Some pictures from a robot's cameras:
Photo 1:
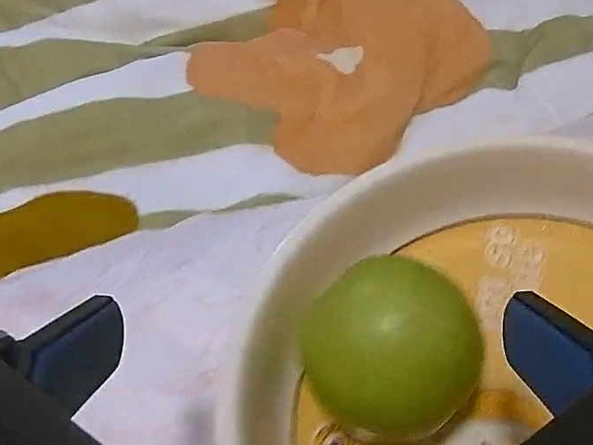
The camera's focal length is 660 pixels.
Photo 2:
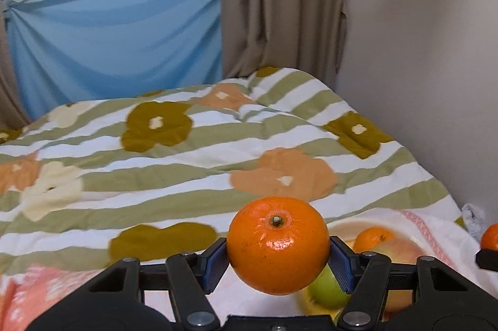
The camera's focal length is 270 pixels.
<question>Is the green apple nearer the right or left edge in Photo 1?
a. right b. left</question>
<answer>a</answer>
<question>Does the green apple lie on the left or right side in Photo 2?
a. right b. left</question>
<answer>a</answer>
